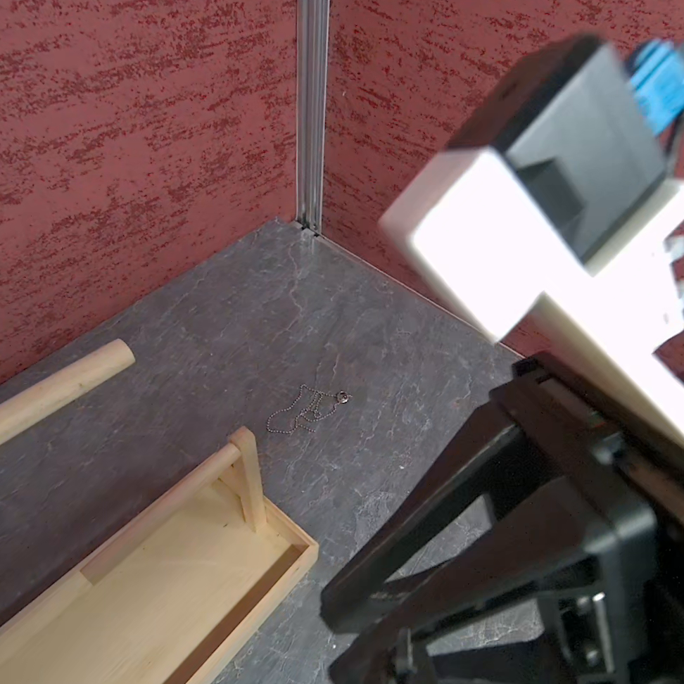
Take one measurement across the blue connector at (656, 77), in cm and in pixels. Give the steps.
True span ≈ 1.5 cm
Edges: (636, 49), (681, 113)
Span in the image = √((681 − 636)² + (113 − 49)²) = 78 px
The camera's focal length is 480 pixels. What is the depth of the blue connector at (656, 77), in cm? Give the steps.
Distance from the camera = focal length × true span / span in the image = 480 × 1.5 / 78 = 9.2 cm
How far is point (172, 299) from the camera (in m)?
0.683
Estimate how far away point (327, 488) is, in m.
0.550
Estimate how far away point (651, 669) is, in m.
0.118
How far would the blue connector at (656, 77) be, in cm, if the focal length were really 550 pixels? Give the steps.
Distance from the camera = focal length × true span / span in the image = 550 × 1.5 / 78 = 10.6 cm
